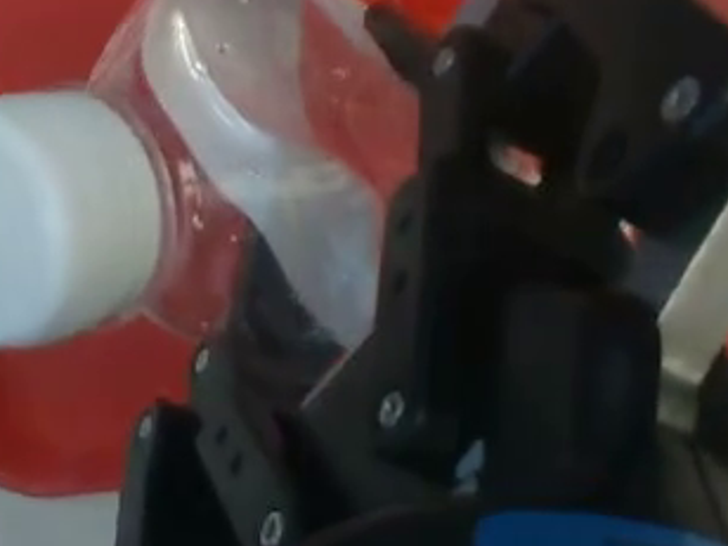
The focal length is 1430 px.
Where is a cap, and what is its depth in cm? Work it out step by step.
Pixel: (31, 216)
Edge pixels: (19, 92), (47, 344)
Apparent size = √((47 - 19)² + (344 - 92)²) = 254 px
True size ≈ 4.3 cm
Distance = focal length · true size / apparent size = 1430 · 4.3 / 254 = 24.2 cm
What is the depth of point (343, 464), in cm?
19.2
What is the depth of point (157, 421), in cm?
24.8
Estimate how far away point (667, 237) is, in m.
0.213
